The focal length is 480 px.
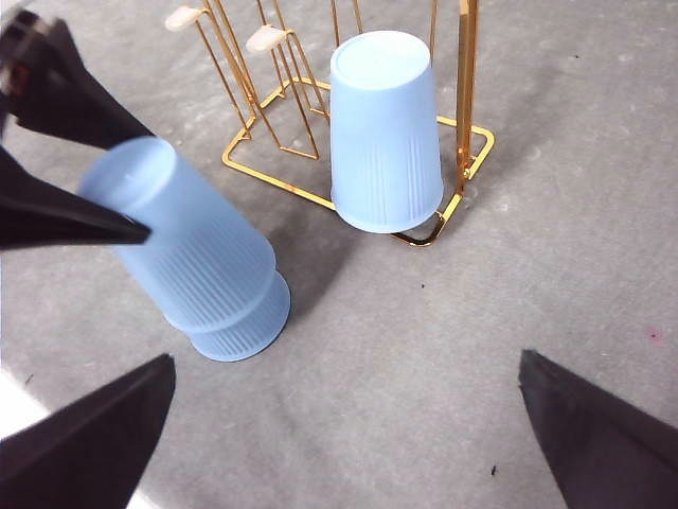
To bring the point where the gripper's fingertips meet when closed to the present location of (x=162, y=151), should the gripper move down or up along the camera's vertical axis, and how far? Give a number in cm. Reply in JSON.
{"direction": "up", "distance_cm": 8.2}

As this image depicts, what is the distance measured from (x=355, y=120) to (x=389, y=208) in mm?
65

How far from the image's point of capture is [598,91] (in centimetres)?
41.3

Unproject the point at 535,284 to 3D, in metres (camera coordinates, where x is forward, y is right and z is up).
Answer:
(0.333, 0.131, -0.022)

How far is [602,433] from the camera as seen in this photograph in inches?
3.46

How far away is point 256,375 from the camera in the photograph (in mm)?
338

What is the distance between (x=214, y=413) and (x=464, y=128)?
263mm

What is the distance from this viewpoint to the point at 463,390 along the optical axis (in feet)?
1.00

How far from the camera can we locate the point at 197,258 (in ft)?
0.87

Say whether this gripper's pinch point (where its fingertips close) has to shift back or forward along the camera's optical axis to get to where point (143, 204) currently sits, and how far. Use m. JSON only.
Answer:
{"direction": "forward", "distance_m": 0.109}

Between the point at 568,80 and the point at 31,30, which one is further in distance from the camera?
the point at 568,80

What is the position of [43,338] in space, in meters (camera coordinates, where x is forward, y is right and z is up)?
(0.390, -0.247, -0.070)

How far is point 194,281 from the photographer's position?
0.28m

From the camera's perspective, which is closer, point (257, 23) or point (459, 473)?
point (459, 473)

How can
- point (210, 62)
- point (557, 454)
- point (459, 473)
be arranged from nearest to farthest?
point (557, 454), point (459, 473), point (210, 62)

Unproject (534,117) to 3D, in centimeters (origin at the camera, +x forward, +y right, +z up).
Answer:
(41.2, 16.1, 11.7)

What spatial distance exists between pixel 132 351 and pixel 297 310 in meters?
0.13

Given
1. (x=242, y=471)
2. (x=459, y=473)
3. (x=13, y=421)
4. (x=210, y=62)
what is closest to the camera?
(x=459, y=473)

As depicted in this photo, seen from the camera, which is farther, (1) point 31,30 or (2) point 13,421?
(2) point 13,421

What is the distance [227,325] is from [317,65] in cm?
32.1

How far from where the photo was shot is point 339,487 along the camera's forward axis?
29.1cm

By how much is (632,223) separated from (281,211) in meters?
0.27

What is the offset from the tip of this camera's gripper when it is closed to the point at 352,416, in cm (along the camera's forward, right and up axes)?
(18.8, 0.2, -7.6)

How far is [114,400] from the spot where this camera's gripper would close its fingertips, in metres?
0.06

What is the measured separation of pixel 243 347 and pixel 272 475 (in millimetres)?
85

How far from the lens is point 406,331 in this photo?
0.33 meters

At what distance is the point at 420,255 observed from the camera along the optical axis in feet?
1.19
